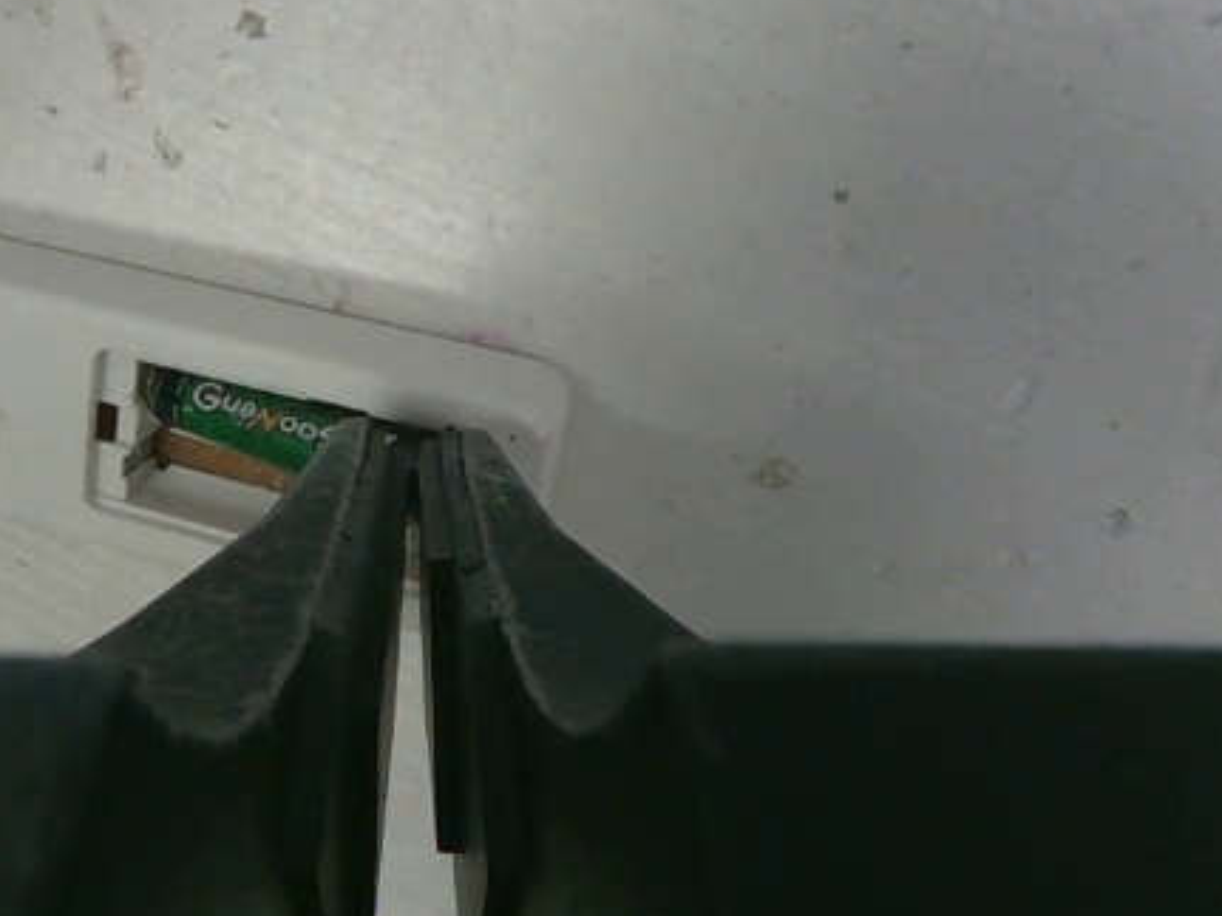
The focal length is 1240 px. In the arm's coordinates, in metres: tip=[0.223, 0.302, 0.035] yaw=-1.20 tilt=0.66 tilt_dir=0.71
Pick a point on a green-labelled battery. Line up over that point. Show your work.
Green-labelled battery: pixel (256, 409)
Where the gripper would land: (440, 400)
Offset right in the picture ≈ -0.024 m
Offset up in the picture ≈ -0.002 m
Picture right, in the arm's axes = (cos(yaw), sin(yaw)) = (cos(-1.20), sin(-1.20)) = (0.362, -0.932)
Picture up, in the arm's axes = (-sin(yaw), cos(yaw)) = (0.932, 0.362)
Move = offset right × picture right + offset up × picture up = -0.024 × (0.362, -0.932) + (-0.002) × (0.932, 0.362) = (-0.011, 0.022) m
Goal = tip + move = (0.223, 0.302) + (-0.011, 0.022) = (0.212, 0.324) m
Distance to move = √((-0.011)² + 0.022²) = 0.025 m
Lined up before the move (within 0.02 m)? 0.025 ≥ 0.02, so no
